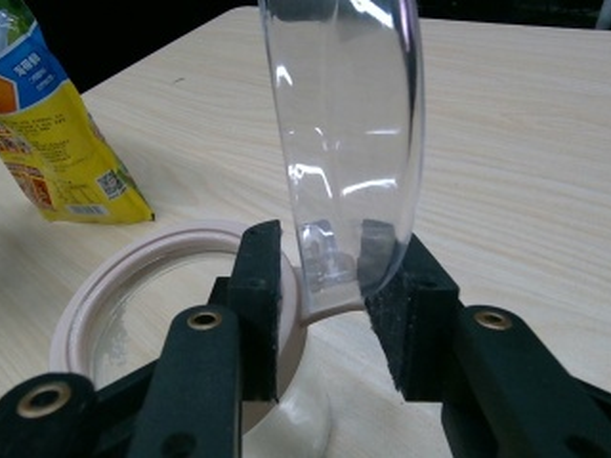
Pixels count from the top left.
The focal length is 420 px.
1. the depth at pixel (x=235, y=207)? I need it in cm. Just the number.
29.9
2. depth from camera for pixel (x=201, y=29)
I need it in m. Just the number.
0.582
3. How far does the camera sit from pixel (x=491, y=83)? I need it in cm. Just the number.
36.3
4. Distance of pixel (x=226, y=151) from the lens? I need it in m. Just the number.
0.352
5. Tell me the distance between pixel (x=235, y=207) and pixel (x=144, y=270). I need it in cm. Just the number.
15.3
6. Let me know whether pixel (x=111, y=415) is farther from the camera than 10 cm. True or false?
False.
